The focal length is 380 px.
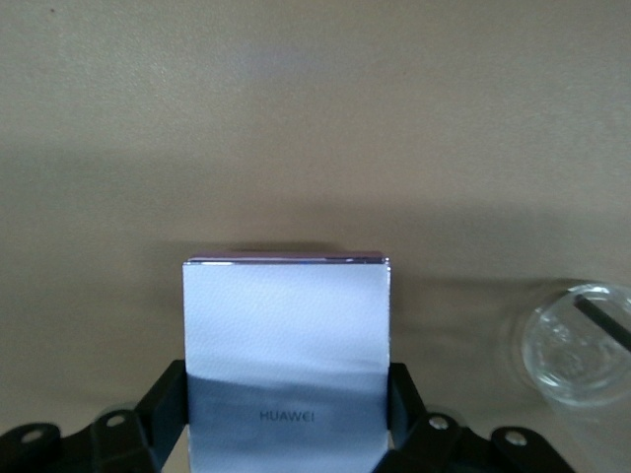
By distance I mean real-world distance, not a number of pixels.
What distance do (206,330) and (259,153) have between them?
0.075 meters

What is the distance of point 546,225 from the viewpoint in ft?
0.554

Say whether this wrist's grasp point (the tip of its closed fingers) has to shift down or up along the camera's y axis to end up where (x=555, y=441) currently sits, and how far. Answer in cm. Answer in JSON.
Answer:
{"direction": "down", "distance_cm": 4.5}

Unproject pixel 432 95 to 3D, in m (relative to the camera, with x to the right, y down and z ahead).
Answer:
(0.047, -0.059, 0.157)

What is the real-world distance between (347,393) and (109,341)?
0.120 m

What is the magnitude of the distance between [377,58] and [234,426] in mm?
152

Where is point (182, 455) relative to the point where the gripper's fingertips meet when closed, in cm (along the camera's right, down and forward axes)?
(-5.9, 5.3, 3.2)

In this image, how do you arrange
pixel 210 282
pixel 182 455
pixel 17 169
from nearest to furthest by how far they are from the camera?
pixel 210 282
pixel 17 169
pixel 182 455

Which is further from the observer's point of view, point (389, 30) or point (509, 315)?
point (509, 315)

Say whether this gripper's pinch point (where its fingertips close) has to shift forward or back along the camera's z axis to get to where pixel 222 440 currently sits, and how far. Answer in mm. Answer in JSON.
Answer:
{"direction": "back", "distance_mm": 25}

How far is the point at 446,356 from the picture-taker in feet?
0.600

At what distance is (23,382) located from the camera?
187 millimetres

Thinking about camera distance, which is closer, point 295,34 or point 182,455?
point 295,34

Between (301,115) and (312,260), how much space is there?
6.4 cm

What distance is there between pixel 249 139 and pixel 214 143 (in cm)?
1.5

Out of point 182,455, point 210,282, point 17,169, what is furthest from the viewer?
point 182,455

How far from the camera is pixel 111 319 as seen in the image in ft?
0.588

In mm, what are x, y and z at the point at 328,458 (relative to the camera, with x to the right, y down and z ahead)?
(4, 80, 138)

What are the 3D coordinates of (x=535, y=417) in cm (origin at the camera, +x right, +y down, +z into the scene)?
(11.0, 9.1, 19.1)

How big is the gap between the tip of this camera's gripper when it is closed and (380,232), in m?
0.073

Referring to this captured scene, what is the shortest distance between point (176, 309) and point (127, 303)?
23mm

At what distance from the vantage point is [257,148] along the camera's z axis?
16.2cm

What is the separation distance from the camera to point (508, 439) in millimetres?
99

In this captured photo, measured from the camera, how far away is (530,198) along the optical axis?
0.546 ft

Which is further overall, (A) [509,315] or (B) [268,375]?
(A) [509,315]

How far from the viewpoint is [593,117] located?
15.9cm

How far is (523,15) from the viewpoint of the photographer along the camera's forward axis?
150 mm
